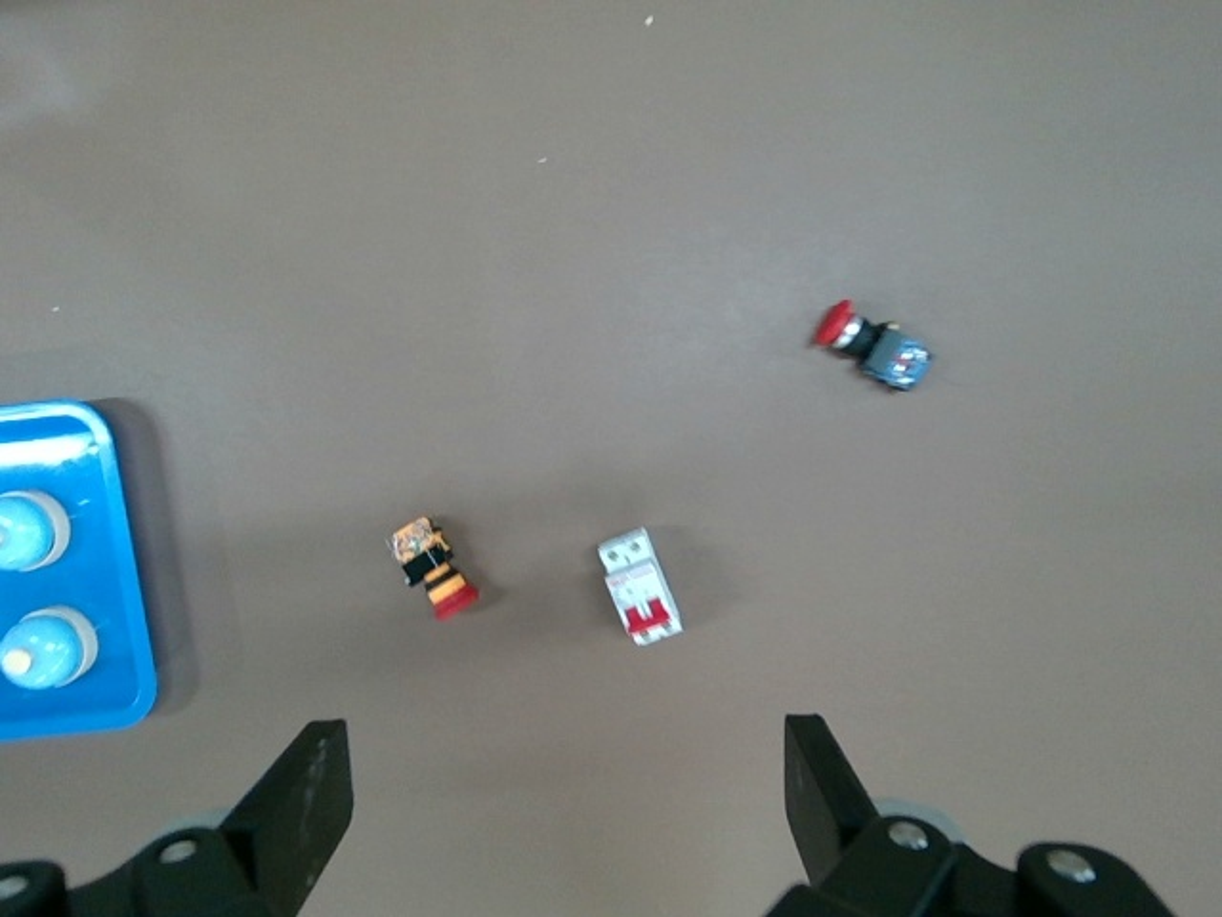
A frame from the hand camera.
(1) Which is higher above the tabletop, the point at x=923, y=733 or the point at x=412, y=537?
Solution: The point at x=412, y=537.
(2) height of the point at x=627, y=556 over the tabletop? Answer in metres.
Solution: 0.043 m.
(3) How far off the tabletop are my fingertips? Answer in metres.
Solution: 0.415 m.
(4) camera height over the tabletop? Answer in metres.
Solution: 0.571 m.
